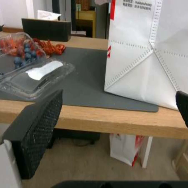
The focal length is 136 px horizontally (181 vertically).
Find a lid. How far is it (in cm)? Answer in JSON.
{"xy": [39, 75], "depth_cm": 38.4}
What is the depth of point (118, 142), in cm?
113.2
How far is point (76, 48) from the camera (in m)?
0.65
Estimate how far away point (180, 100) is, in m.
0.12
